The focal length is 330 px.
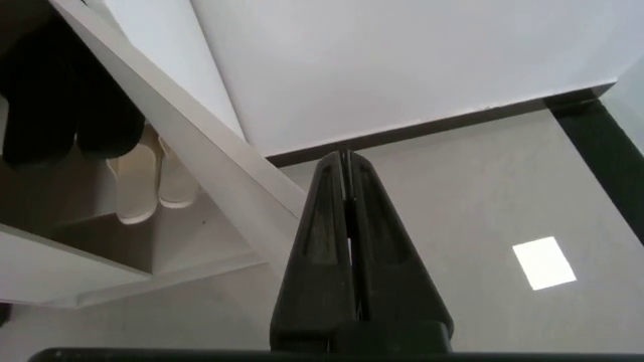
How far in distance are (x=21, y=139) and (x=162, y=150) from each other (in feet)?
0.845

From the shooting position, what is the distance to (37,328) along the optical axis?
0.907 meters

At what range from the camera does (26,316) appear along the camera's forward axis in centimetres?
91.6

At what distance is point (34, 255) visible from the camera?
52.7cm

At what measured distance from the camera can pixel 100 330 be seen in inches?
34.79

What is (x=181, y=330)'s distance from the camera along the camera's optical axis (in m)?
0.873

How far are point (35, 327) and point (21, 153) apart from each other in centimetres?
79.2

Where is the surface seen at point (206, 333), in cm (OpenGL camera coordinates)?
(-30.0, -40.5, -86.8)

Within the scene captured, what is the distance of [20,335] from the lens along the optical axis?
90.0 cm

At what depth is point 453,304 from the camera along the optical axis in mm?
855

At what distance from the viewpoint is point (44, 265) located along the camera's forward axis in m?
0.578

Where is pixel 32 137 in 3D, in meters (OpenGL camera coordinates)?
(-0.359, 0.055, -0.407)

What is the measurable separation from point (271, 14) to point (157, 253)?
0.639 m

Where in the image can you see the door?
(201,150)
